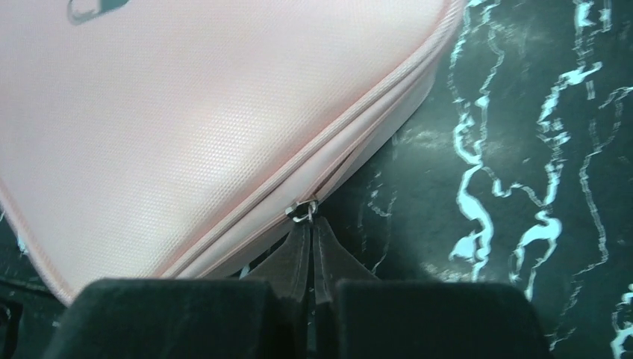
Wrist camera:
(1) Distance of the surface at (x=290, y=60) from the lens? Round it.
Solution: 5 inches
(2) Straight-line distance, the surface at (x=69, y=323) to the kit seen at (x=186, y=127)? Round it.
Solution: 4 inches
(3) Ranking the surface at (x=319, y=242) and the kit seen at (x=186, y=127) by distance from the camera, which comes out farther?
Solution: the kit seen at (x=186, y=127)
(4) Measure the surface at (x=451, y=271) to the surface at (x=173, y=249), straight line. Round it.
Solution: 7 inches
